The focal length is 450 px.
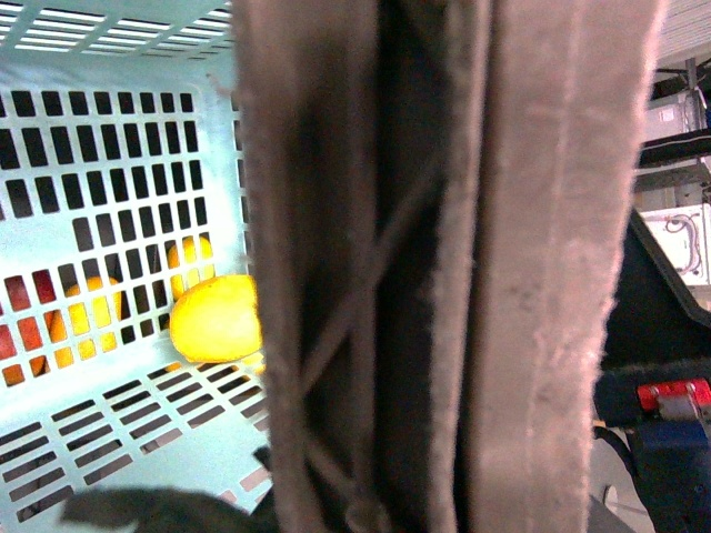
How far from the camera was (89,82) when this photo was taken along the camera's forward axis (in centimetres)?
25.7

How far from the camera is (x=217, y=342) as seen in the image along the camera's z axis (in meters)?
0.309

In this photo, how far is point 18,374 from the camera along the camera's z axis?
27.5 cm

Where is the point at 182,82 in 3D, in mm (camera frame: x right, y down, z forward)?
(-114, -126, 291)

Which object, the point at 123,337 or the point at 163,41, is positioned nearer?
the point at 163,41

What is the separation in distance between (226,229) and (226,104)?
9.0cm

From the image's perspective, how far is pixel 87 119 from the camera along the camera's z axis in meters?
0.264

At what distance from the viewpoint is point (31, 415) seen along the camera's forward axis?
28.2 cm

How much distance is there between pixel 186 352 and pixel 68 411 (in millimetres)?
80

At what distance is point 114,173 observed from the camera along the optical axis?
0.286 m

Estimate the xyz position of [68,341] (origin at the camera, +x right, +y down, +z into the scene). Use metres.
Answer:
(-0.187, 0.045, 0.287)

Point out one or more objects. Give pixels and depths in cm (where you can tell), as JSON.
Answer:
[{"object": "brown handle", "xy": [444, 268]}, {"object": "lemon", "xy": [218, 318], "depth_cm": 30.7}]

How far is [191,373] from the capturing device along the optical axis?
0.328 m

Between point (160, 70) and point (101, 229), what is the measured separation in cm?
10.9

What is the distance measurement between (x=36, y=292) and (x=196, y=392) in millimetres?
117

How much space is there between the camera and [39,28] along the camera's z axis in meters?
0.193

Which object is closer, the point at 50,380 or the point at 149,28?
the point at 149,28
